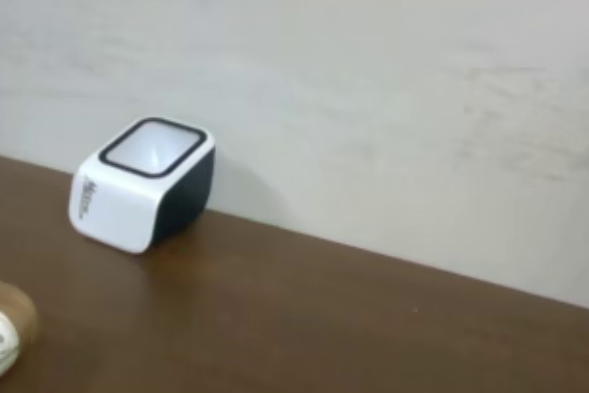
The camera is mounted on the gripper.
1. Is the width of the scanner above 20cm? Return a boolean.
False
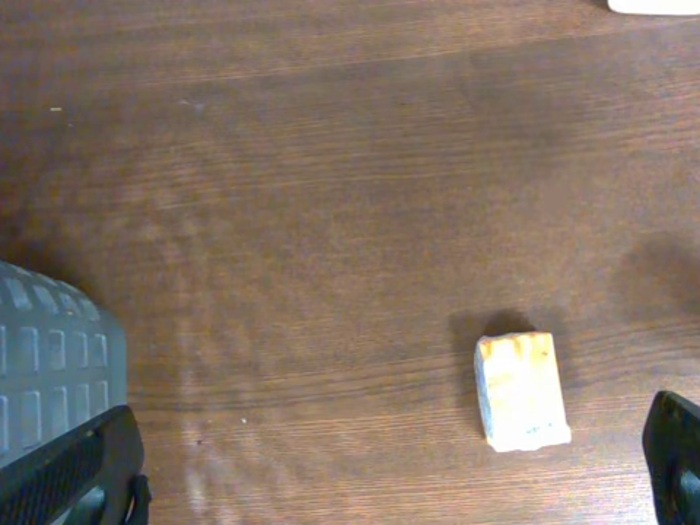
2. Is the width of the box above 13cm? Return a boolean.
False
